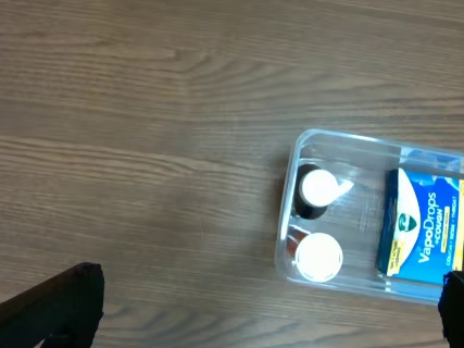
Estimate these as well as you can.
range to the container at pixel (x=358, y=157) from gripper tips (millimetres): 287
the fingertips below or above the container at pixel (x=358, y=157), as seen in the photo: below
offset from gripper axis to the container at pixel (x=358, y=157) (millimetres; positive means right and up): (91, -87)
